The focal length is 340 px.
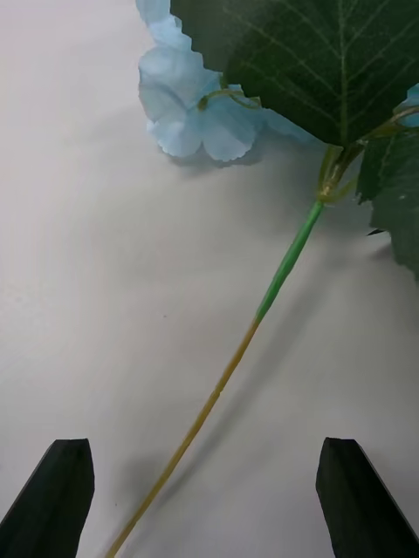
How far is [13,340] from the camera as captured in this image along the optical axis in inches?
5.81

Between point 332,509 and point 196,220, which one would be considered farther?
point 196,220

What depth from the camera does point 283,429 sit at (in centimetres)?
12.6

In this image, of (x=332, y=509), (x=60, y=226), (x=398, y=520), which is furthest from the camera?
(x=60, y=226)

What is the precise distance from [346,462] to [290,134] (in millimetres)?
137

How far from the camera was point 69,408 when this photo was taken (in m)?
0.14

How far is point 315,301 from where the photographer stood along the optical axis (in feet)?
0.46

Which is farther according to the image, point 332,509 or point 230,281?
point 230,281

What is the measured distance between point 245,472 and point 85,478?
56mm

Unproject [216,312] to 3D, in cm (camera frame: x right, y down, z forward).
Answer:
(0.4, 1.4, 14.1)

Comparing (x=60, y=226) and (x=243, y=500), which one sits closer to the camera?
(x=243, y=500)

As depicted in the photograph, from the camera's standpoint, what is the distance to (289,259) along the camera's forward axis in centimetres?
14.5

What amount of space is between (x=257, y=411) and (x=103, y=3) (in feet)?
0.79

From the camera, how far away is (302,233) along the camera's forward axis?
14.7 centimetres

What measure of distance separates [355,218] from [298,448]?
0.315ft

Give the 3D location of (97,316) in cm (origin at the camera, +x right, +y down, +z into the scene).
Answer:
(-4.7, 1.6, 14.7)

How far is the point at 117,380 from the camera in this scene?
0.14 meters

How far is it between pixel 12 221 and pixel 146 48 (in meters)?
0.12

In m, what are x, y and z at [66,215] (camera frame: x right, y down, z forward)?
(-0.067, -0.030, 0.163)

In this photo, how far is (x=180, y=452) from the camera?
12.7 centimetres

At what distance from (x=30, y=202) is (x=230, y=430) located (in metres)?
0.14

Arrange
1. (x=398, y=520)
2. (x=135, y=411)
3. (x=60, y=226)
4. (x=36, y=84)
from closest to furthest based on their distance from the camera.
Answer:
(x=398, y=520) < (x=135, y=411) < (x=60, y=226) < (x=36, y=84)

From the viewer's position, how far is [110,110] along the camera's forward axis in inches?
7.03
